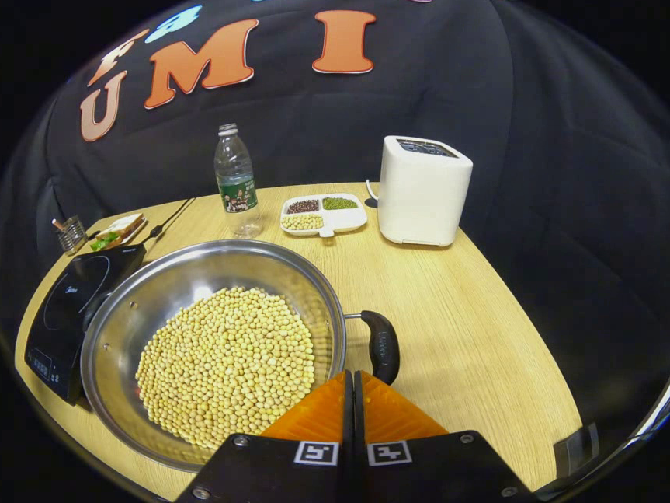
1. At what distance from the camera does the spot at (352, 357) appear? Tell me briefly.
Its depth is about 22.7 centimeters.
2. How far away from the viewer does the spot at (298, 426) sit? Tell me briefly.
Roughly 7.7 centimeters.
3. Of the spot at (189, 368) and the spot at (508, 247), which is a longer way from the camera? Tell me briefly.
The more distant is the spot at (508, 247).
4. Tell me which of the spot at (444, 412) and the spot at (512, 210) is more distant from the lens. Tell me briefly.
The spot at (512, 210) lies farther out.
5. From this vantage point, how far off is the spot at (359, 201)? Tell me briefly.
Roughly 49.8 centimeters.
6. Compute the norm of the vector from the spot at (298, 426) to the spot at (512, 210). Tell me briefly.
Around 84.5 centimeters.
